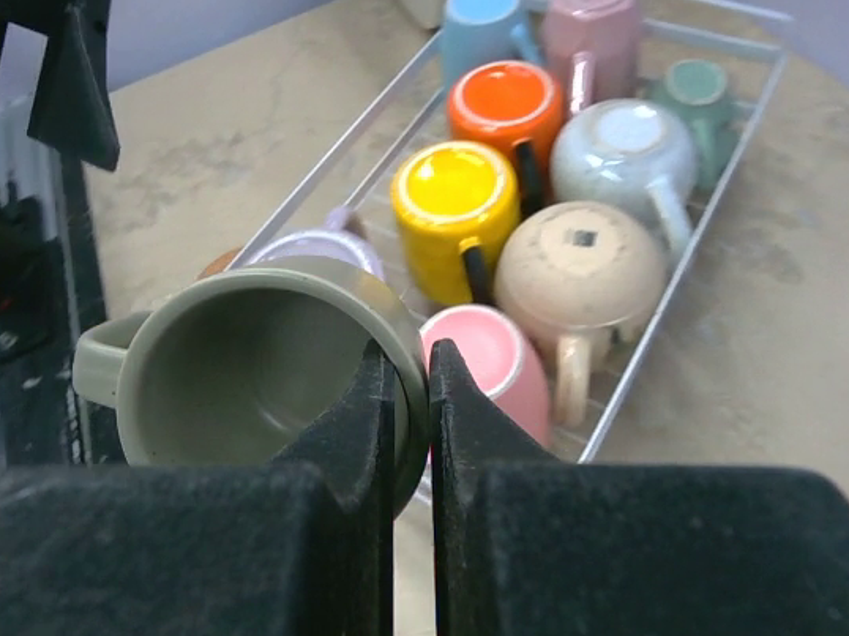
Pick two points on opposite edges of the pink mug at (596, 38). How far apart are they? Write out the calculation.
Actual size ≈ 7.0 cm
Edges: (546, 51), (640, 27)
Size in the image = √((640 − 546)² + (51 − 27)²) = 97 px
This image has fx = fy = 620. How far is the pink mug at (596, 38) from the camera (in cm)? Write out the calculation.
Distance = focal length × actual size ÷ size in the image = 620 × 7.0 ÷ 97 = 44.7 cm
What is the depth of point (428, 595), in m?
0.389
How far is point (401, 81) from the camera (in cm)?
51.6
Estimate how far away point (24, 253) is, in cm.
58.3
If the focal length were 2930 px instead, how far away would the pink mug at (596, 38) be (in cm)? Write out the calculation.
Distance = focal length × actual size ÷ size in the image = 2930 × 7.0 ÷ 97 = 211.4 cm
